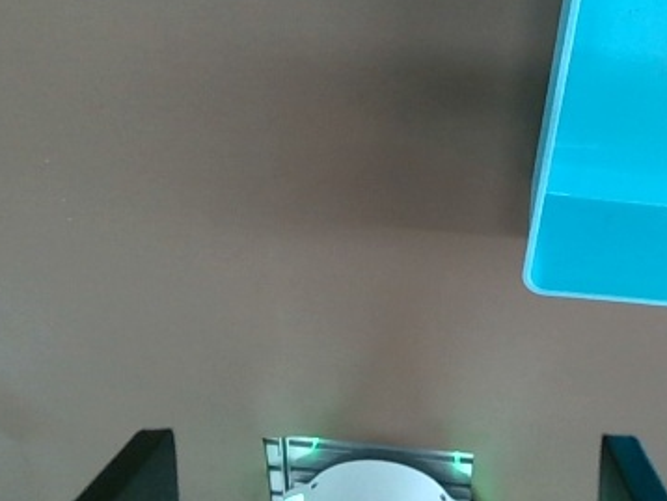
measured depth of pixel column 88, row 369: 69 cm
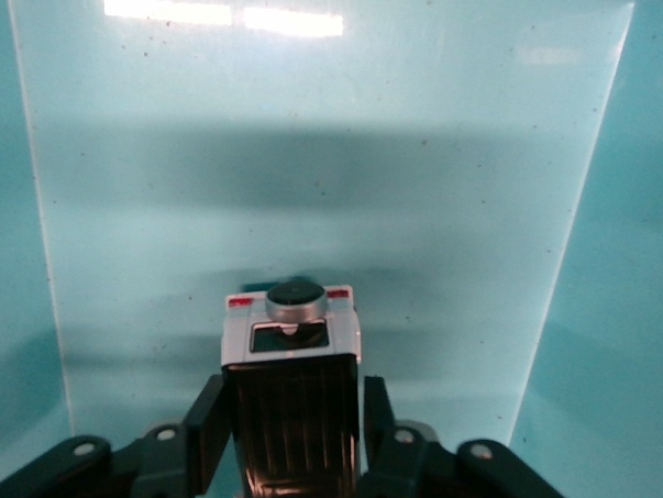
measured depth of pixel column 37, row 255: 16 cm
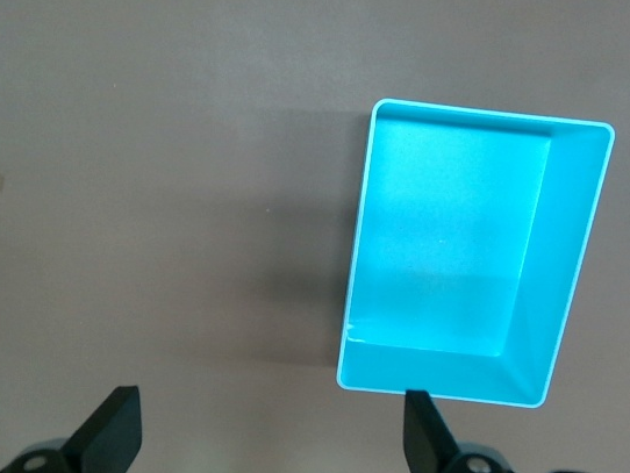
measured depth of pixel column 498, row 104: 54 cm
